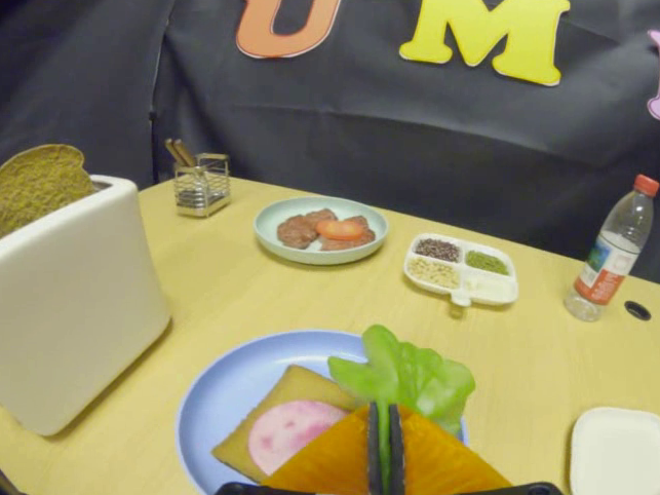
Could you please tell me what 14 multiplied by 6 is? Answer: It is 84.
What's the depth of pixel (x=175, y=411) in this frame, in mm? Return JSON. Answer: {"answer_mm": 205}
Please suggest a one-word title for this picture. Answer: Sandwich
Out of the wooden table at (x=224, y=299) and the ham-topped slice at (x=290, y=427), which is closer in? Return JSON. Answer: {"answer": "ham-topped slice"}
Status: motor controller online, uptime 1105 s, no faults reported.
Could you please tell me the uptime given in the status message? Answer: The reported uptime is 1105 s.
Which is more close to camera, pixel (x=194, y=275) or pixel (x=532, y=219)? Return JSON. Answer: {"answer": "pixel (x=194, y=275)"}
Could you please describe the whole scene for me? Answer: A gripper is holding a leafy green piece over a blue plate that has a slice of bread topped with something pink and round. Around it on a light wooden table are a white toaster with bread in it, a pale-green dish of food, a divided white tray, a clear bottle with a red cap and a small wire holder. Behind the table hangs a dark cloth with colourful letters on it.
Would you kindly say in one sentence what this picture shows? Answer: It shows a gripper with a lettuce-like leaf above a plate of bread, on a table set with a toaster, dishes of food and a bottle.
